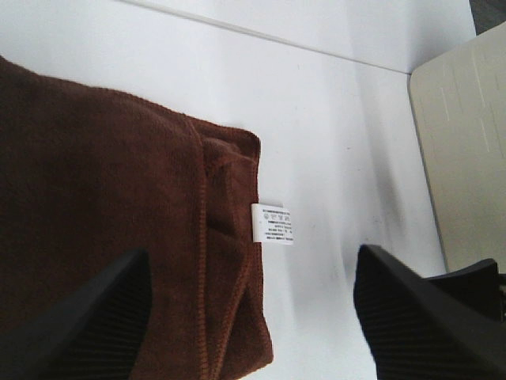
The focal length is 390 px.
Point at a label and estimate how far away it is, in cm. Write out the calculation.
Pixel: (273, 224)
Edges: (272, 206), (272, 242)
Apparent span = 242 - 206 = 36 px
True span ≈ 2.4 cm
Distance from the camera = focal length * true span / apparent span = 390 * 2.4 / 36 = 26.0 cm
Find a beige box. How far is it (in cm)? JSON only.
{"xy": [466, 142], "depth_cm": 37.1}
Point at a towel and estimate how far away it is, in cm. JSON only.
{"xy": [103, 182], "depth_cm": 19.7}
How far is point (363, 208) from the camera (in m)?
0.34
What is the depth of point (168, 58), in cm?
25.3
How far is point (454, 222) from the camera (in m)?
0.39
